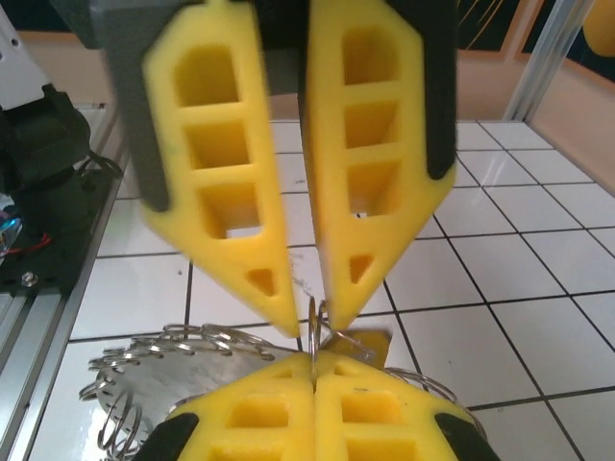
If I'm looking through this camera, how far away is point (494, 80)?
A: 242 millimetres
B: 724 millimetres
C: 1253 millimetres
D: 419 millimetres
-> B
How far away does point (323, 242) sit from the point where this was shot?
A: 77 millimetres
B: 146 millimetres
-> A
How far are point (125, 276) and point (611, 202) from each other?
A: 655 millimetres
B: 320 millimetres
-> A
